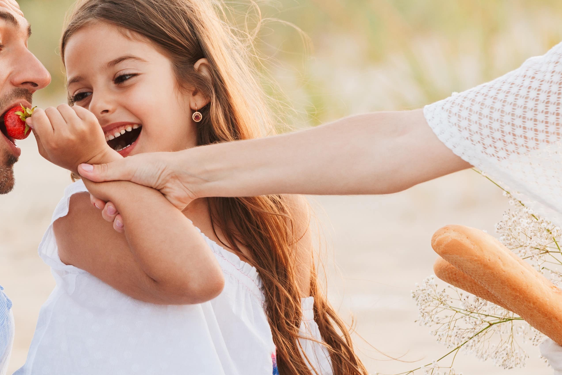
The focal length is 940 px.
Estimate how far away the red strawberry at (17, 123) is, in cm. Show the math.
Edges: (18, 103), (18, 139)
True span ≈ 11.2 cm
Apparent span = 139 - 103 = 36 px
Distance = focal length × true span / apparent span = 940 × 11.2 / 36 = 292.4 cm
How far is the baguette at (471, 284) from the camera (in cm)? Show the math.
Edges: (434, 262), (506, 308)
True span ≈ 25.1 cm
Apparent span = √((506 - 434)² + (308 - 262)²) = 85 px
Distance = focal length × true span / apparent span = 940 × 25.1 / 85 = 277.6 cm
